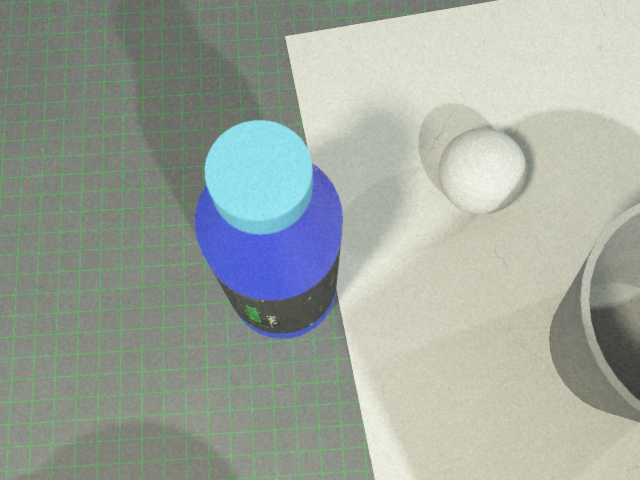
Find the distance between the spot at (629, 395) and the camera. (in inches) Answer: roughly 10 inches
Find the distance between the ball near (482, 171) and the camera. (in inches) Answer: roughly 13 inches
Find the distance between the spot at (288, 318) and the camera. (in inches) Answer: roughly 12 inches
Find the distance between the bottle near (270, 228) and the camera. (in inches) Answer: roughly 8 inches
